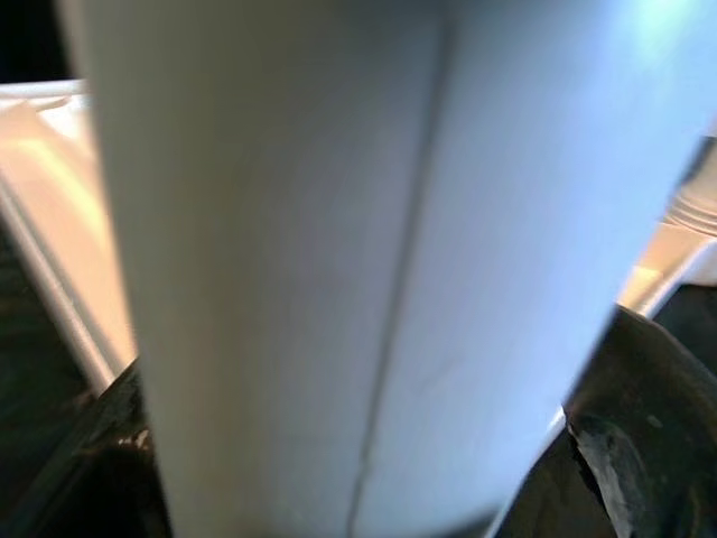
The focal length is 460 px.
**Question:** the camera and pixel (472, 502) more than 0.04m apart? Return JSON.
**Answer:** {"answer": true}

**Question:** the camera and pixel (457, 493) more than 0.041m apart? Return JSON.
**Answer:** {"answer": true}

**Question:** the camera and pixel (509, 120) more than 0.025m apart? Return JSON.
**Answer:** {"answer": true}

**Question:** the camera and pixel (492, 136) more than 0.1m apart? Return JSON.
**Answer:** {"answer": false}

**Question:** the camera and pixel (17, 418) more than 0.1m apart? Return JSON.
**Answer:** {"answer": true}

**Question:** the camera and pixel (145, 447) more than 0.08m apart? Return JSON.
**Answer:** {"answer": false}

